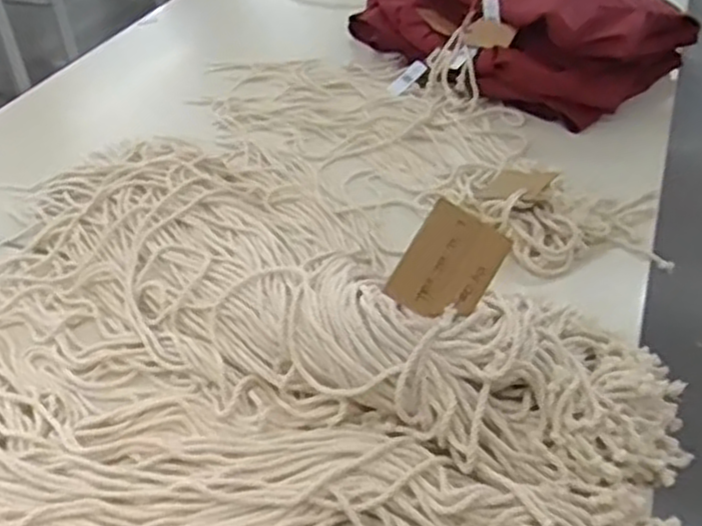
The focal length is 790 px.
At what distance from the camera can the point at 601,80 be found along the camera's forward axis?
125.5cm

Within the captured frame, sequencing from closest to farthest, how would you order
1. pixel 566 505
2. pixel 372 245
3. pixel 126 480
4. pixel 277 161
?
pixel 566 505 → pixel 126 480 → pixel 372 245 → pixel 277 161

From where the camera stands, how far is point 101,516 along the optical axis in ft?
2.480

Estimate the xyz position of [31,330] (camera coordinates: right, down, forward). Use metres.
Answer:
(-0.387, 0.081, 0.976)

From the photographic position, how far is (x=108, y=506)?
2.496 feet

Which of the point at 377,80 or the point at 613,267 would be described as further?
the point at 377,80

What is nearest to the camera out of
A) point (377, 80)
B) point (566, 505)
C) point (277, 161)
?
point (566, 505)

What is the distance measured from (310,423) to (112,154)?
0.581 meters

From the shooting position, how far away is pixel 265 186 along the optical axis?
1190 millimetres

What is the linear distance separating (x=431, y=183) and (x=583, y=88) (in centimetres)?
33.8

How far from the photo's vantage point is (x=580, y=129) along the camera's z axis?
131.8cm

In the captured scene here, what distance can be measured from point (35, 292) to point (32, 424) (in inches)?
9.41

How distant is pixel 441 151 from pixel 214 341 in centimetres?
53.4

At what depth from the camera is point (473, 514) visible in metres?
0.703

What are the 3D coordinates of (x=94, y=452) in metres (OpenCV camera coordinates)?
(-0.257, 0.190, 0.812)

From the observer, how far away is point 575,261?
1035 mm

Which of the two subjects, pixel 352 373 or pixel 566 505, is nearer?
pixel 566 505

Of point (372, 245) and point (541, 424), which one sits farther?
point (372, 245)

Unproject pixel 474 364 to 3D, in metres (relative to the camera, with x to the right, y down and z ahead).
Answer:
(0.116, 0.095, 0.743)

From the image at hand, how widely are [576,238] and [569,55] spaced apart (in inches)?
16.01

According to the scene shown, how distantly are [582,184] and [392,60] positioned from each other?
18.67 inches

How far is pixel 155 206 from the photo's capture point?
1.076 meters

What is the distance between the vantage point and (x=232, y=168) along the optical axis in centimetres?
124.5
